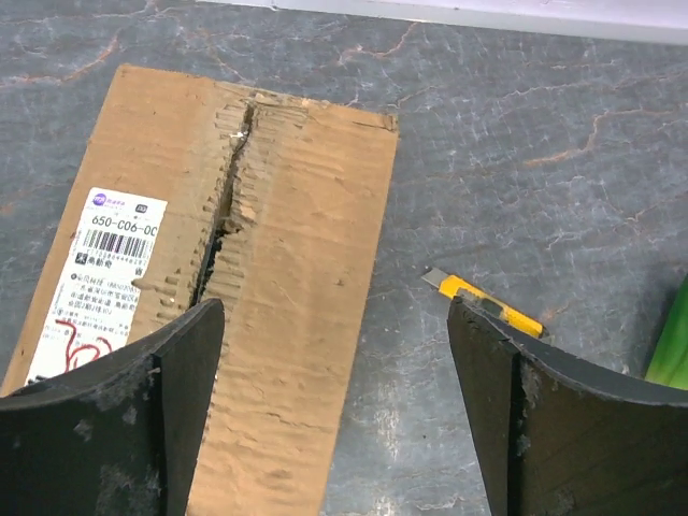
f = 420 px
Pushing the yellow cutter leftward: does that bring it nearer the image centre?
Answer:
Yes
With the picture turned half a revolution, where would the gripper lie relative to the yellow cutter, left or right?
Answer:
Right
